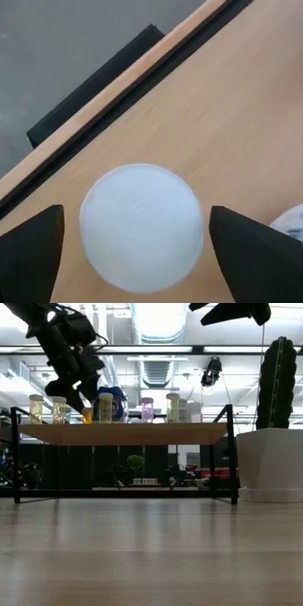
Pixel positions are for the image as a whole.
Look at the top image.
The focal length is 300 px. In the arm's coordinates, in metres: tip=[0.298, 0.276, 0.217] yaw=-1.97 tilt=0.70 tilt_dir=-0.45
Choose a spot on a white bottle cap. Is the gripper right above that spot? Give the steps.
White bottle cap: pixel (142, 226)
Spot straight below the gripper: (139, 217)
Gap right in the picture ≈ 0.001 m
Gap up in the picture ≈ -0.004 m
Picture right, in the arm's axes = (cos(yaw), sin(yaw)) = (cos(-1.97), sin(-1.97)) = (-0.389, -0.921)
Picture up, in the arm's axes = (-sin(yaw), cos(yaw)) = (0.921, -0.389)
Move = gap right × picture right + gap up × picture up = 0.001 × (-0.389, -0.921) + (-0.004) × (0.921, -0.389) = (-0.004, 0.001) m
Goal = tip + move = (0.298, 0.276) + (-0.004, 0.001) = (0.294, 0.277) m
Length of the move = √((-0.004)² + 0.001²) = 0.004 m
Lined up (within 0.02 m)? 0.004 < 0.02, so yes
